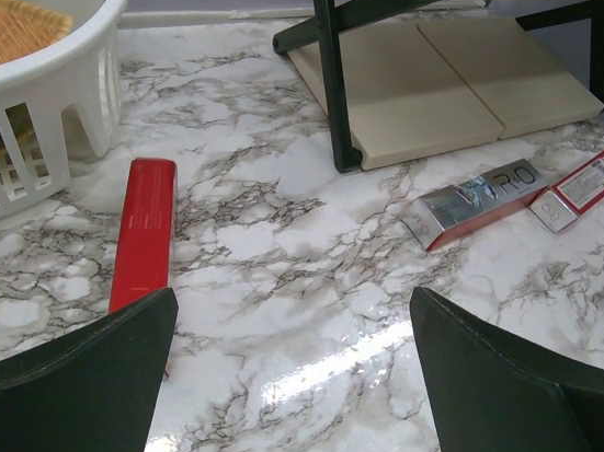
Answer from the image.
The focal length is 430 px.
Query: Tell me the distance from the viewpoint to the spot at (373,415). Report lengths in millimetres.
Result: 358 mm
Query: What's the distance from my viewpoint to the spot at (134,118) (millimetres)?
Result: 480 mm
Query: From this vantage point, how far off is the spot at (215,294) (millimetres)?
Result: 387 mm
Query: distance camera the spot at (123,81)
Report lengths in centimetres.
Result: 50.9 cm
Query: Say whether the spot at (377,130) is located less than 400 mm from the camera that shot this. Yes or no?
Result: no
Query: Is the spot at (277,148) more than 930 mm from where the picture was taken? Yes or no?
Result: no
